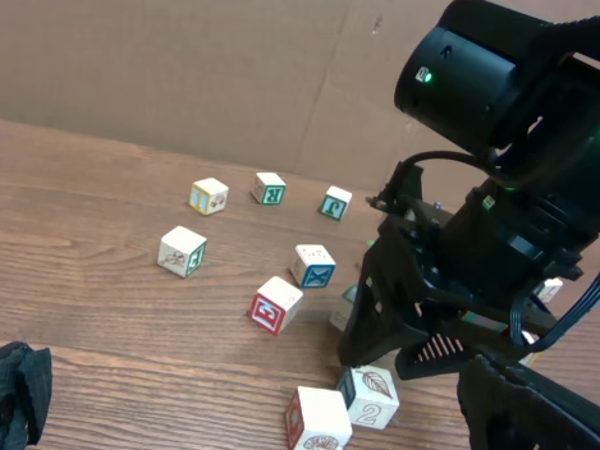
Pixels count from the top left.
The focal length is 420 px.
Q: Consider two claims. First: the pale wooden cube at <365, 385> is farther from the lens than the green-lettered cube at <269, 187>. Second: the green-lettered cube at <269, 187> is farther from the lens than the pale wooden cube at <365, 385>. Which one is correct, the second claim or the first claim?
(1) the first claim
(2) the second claim
A: 2
Q: Should a gripper that must stay clear of the green-lettered cube at <269, 187> avoid moving right from the pale wooden cube at <365, 385>, as seen by the camera?
(1) yes
(2) no
A: 2
Q: A robot must reject the incorrect claim about distance to the camera. Which does it reject: the pale wooden cube at <365, 385> is nearer or the yellow-faced cube at <209, 189> is nearer?
(1) the pale wooden cube is nearer
(2) the yellow-faced cube is nearer
A: 2
Q: If the yellow-faced cube at <209, 189> and the pale wooden cube at <365, 385> are sorted by x with reverse=False, which ends up last, the pale wooden cube at <365, 385> or the yellow-faced cube at <209, 189>?
(1) the yellow-faced cube
(2) the pale wooden cube
A: 2
Q: If the yellow-faced cube at <209, 189> were pushed a little toward the left edge of the frame, would it get farther from the centre?
(1) yes
(2) no
A: 1
Q: Of the statements the green-lettered cube at <269, 187> is nearer or the block at <317, 422> is nearer, regarding closeness to the lens, which one holds?
(1) the green-lettered cube is nearer
(2) the block is nearer
A: 2
